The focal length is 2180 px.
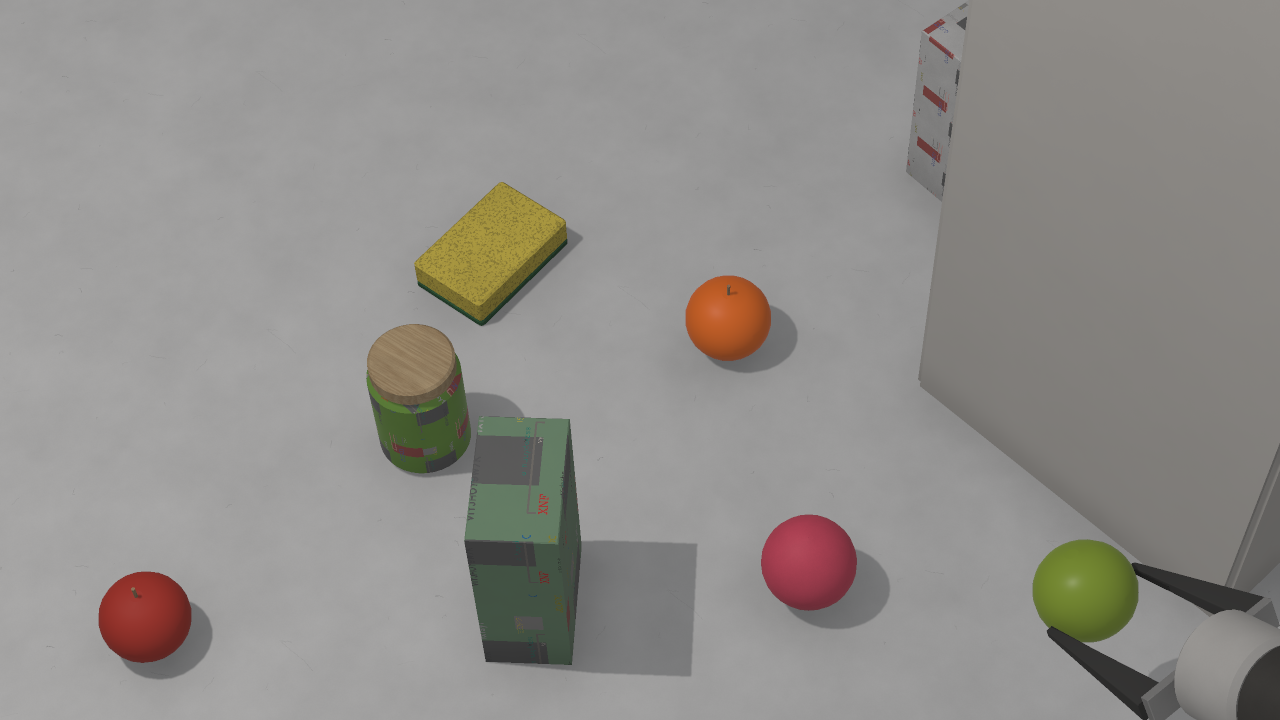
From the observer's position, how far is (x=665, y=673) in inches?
59.46

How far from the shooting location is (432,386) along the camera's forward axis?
152.9cm

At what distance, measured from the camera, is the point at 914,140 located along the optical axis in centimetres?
172.9

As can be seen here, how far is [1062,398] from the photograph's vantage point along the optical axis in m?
1.50

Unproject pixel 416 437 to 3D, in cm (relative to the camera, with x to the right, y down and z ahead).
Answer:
(-16.0, 5.6, 156.5)

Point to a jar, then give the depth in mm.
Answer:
(418, 398), 1531 mm

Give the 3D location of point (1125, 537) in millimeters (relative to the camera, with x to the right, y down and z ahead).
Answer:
(344, 126, 1548)

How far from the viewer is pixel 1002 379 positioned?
1548 millimetres

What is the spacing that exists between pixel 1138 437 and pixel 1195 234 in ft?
0.71

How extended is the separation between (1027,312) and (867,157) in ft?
1.12

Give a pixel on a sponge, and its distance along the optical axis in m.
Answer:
(491, 253), 1.692 m

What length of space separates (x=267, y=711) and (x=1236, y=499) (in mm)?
666

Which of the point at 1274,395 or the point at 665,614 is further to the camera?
the point at 665,614

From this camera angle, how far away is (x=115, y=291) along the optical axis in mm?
1717

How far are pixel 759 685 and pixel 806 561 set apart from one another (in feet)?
0.31

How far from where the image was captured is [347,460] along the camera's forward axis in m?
1.62

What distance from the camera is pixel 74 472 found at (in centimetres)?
161.9

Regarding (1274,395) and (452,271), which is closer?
(1274,395)

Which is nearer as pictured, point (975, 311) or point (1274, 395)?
point (1274, 395)
